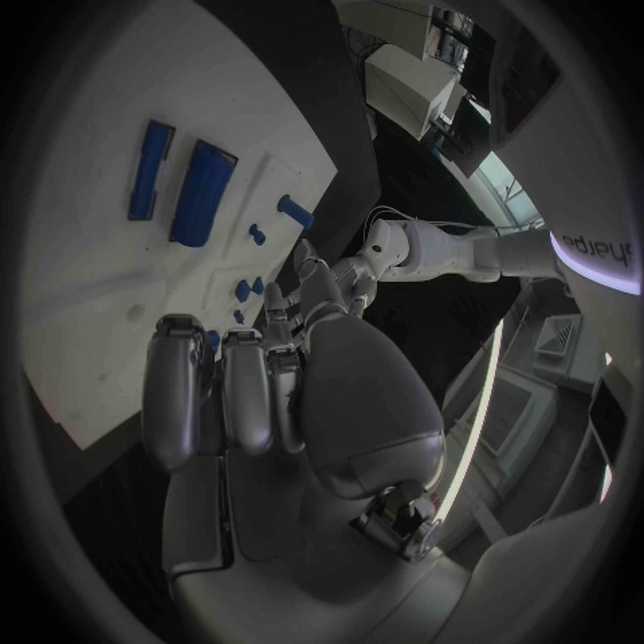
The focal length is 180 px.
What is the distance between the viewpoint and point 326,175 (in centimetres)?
28.0

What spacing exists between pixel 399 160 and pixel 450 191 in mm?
434

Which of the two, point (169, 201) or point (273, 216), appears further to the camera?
point (273, 216)

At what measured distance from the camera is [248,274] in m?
0.286

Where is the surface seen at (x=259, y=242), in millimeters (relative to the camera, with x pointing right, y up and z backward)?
(-72, 78, -207)

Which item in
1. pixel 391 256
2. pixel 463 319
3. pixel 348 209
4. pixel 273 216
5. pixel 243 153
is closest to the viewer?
pixel 243 153

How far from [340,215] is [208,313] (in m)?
0.384

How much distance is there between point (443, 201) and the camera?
1.031 meters

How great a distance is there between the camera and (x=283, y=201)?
218 mm

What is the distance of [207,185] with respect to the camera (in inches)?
4.14

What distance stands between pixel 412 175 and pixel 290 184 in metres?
1.308

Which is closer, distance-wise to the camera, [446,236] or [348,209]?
[446,236]

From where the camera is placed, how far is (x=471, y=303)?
3.107 ft

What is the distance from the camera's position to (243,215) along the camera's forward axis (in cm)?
19.3

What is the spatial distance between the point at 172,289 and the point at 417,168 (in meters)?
1.559

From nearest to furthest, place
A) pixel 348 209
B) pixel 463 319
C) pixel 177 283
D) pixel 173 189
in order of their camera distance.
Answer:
pixel 173 189, pixel 177 283, pixel 348 209, pixel 463 319

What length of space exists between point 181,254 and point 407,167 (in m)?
1.483

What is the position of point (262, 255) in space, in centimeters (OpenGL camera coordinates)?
(-9.3, 8.8, -28.6)

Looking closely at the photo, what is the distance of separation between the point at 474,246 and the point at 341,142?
39.8cm

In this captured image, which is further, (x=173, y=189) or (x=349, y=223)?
(x=349, y=223)

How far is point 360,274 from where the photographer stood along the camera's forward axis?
0.326 metres

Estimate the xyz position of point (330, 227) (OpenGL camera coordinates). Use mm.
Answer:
(34, 205, -466)

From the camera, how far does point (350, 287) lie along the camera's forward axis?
0.329 meters
